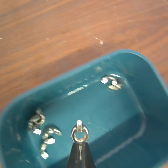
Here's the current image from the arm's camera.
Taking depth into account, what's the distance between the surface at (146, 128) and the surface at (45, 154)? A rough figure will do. About 20 cm
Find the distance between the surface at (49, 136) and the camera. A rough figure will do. About 17 cm
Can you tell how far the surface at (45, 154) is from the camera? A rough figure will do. About 16 cm
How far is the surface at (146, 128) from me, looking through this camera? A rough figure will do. About 19 cm
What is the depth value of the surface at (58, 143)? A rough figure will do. About 17 cm
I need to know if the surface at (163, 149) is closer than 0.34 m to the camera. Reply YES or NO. YES
